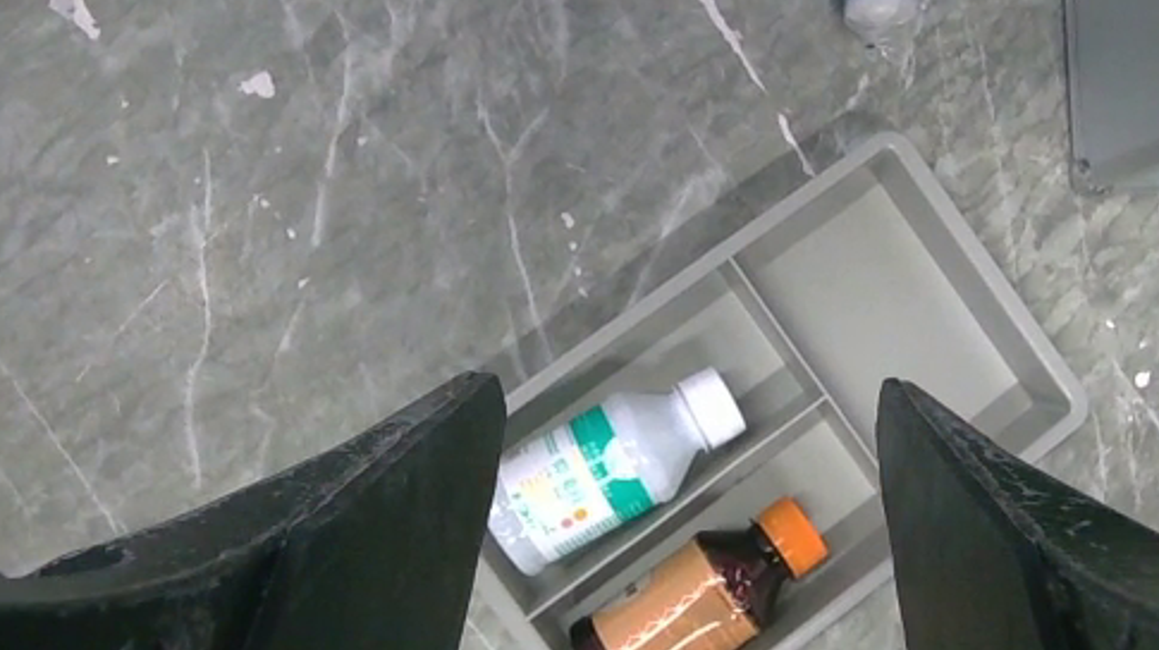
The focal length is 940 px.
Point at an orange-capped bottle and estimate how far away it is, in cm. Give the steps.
Position in the image: (648, 646)
Edges: (670, 561), (735, 649)
Apparent span = √((735 − 670)² + (649 − 561)²) = 109 px
True span ≈ 4.0 cm
Depth = focal length × true span / apparent span = 940 × 4.0 / 109 = 34.5 cm
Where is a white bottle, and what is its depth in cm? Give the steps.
Position in the image: (617, 462)
Edges: (584, 413), (639, 513)
Apparent span = √((639 − 584)² + (513 − 413)²) = 114 px
True span ≈ 4.2 cm
Depth = focal length × true span / apparent span = 940 × 4.2 / 114 = 34.6 cm
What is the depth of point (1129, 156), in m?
0.378
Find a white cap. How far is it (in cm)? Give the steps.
Position in the image: (708, 397)
Edges: (695, 376), (730, 439)
Apparent span = √((730 − 695)² + (439 − 376)²) = 72 px
True span ≈ 2.7 cm
Depth = focal length × true span / apparent span = 940 × 2.7 / 72 = 35.2 cm
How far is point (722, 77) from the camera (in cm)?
40.4
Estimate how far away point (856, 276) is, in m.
0.405
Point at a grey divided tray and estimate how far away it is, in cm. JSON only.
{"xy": [861, 283], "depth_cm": 40.5}
